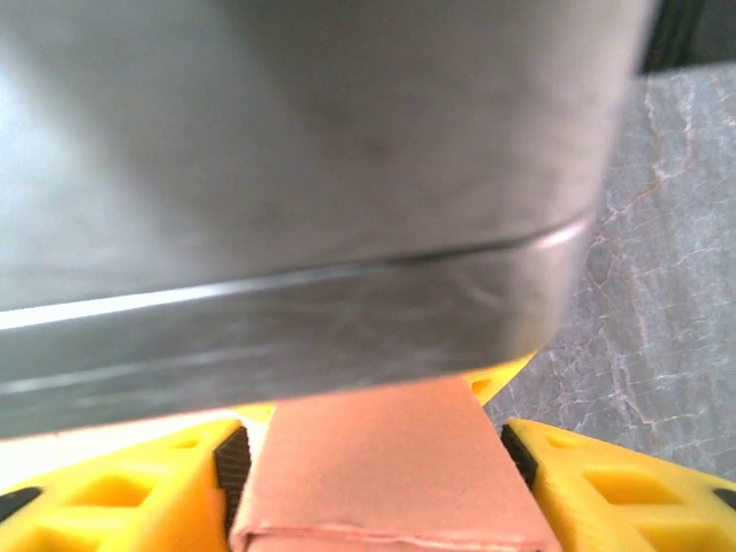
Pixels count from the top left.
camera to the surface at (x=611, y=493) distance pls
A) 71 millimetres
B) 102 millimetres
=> A)
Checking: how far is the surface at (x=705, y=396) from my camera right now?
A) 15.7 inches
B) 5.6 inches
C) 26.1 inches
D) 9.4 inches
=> D)
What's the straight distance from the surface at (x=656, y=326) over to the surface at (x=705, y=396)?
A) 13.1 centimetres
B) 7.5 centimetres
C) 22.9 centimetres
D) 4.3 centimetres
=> D)
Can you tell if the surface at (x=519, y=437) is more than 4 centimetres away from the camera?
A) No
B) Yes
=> B)
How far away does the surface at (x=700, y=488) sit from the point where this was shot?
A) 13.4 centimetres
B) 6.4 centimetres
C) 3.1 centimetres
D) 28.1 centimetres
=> B)
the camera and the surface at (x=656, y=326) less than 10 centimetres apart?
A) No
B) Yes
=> A)
